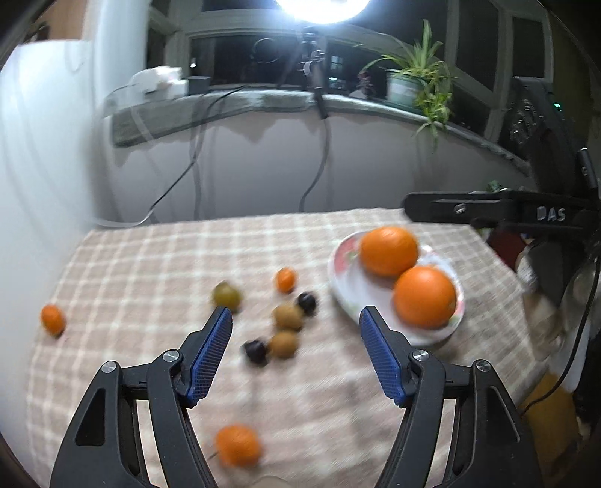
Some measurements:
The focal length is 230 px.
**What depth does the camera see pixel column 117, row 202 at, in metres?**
It's about 0.430 metres away.

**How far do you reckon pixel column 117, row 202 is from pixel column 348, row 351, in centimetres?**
Straight line: 57.8 centimetres.

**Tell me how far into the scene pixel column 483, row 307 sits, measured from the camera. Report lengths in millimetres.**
I'd say 250 millimetres.

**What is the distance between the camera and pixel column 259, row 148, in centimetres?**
Around 44.7 centimetres.

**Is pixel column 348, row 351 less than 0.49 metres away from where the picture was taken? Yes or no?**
yes

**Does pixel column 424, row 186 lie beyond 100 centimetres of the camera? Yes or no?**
no

